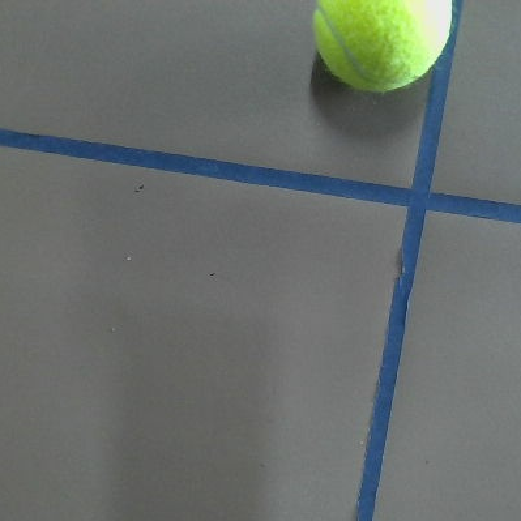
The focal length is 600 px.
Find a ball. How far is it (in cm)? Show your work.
Location: (381, 41)
Endpoints: (316, 46), (444, 46)
Apparent size = 444 - 316 = 128 px
Actual size ≈ 6.2 cm
Depth = focal length * actual size / apparent size = 600 * 6.2 / 128 = 29.1 cm
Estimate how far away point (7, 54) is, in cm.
35.3
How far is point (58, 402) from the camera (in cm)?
36.1
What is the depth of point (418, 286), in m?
0.343
